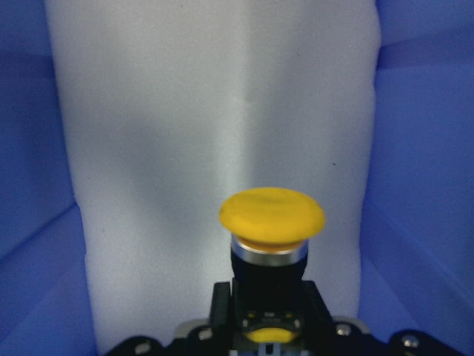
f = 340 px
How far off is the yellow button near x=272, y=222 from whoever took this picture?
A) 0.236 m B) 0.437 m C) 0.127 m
C) 0.127 m
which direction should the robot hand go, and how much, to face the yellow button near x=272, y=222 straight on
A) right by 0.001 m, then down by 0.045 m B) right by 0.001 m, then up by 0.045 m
B) right by 0.001 m, then up by 0.045 m
